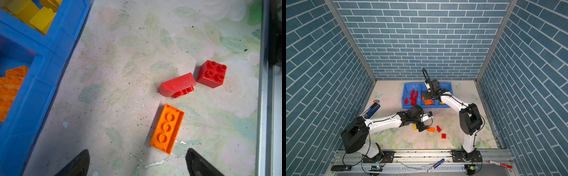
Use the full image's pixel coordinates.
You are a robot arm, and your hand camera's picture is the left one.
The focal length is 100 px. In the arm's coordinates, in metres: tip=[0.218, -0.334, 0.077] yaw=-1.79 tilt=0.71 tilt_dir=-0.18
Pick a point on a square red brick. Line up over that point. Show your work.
Square red brick: at (211, 73)
Where the gripper would land: (139, 138)
Offset right in the picture ≈ 0.114 m
Offset up in the picture ≈ 0.092 m
Picture right, in the arm's axes = (cos(yaw), sin(yaw)) = (cos(-1.79), sin(-1.79)) = (-0.217, -0.976)
Picture up, in the arm's axes = (-sin(yaw), cos(yaw)) = (0.976, -0.217)
Move = offset right · picture right + offset up · picture up = 0.114 · (-0.217, -0.976) + 0.092 · (0.976, -0.217) = (0.065, -0.131) m
Goal = tip + move = (0.218, -0.334) + (0.065, -0.131) = (0.283, -0.465) m
Length of the move = √(0.065² + (-0.131)²) = 0.146 m
Lined up already (within 0.02 m)? 0.146 ≥ 0.02, so no
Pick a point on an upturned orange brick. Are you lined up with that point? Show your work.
Upturned orange brick: at (166, 129)
Where the gripper would land: (139, 138)
Offset right in the picture ≈ 0.043 m
Offset up in the picture ≈ 0.013 m
Picture right, in the arm's axes = (cos(yaw), sin(yaw)) = (cos(-1.79), sin(-1.79)) = (-0.217, -0.976)
Picture up, in the arm's axes = (-sin(yaw), cos(yaw)) = (0.976, -0.217)
Move = offset right · picture right + offset up · picture up = 0.043 · (-0.217, -0.976) + 0.013 · (0.976, -0.217) = (0.003, -0.045) m
Goal = tip + move = (0.218, -0.334) + (0.003, -0.045) = (0.221, -0.379) m
Length of the move = √(0.003² + (-0.045)²) = 0.045 m
Lined up (within 0.02 m)? 0.045 ≥ 0.02, so no
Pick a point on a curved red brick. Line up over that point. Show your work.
Curved red brick: at (177, 85)
Where the gripper would land: (139, 138)
Offset right in the picture ≈ 0.057 m
Offset up in the picture ≈ 0.071 m
Picture right, in the arm's axes = (cos(yaw), sin(yaw)) = (cos(-1.79), sin(-1.79)) = (-0.217, -0.976)
Picture up, in the arm's axes = (-sin(yaw), cos(yaw)) = (0.976, -0.217)
Move = offset right · picture right + offset up · picture up = 0.057 · (-0.217, -0.976) + 0.071 · (0.976, -0.217) = (0.057, -0.071) m
Goal = tip + move = (0.218, -0.334) + (0.057, -0.071) = (0.275, -0.405) m
Length of the move = √(0.057² + (-0.071)²) = 0.091 m
Lined up already (within 0.02 m)? 0.091 ≥ 0.02, so no
